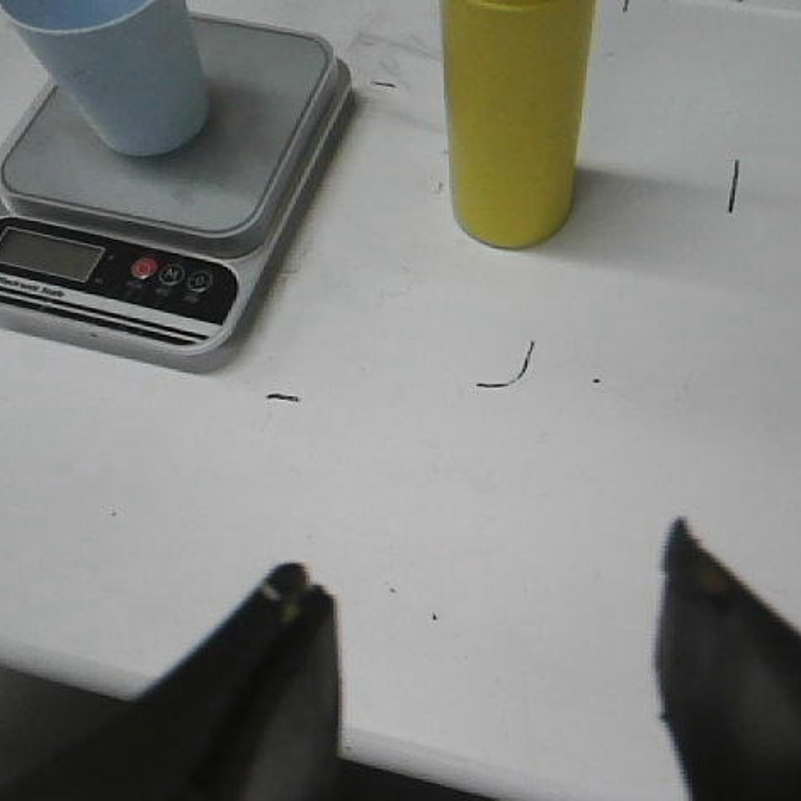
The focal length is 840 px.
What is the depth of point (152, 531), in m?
0.366
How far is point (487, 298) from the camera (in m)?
0.427
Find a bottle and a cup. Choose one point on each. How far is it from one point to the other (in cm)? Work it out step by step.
Bottle: pixel (512, 51), depth: about 33.1 cm
Cup: pixel (119, 55), depth: about 35.5 cm
Gap in the image plane: about 16.4 cm
Depth gap = 35.5 - 33.1 = 2.4 cm
Total distance = sqrt(gap in the image plane^2 + depth gap^2) = sqrt(16.4^2 + 2.4^2) = 16.6 cm
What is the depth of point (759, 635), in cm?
8.7
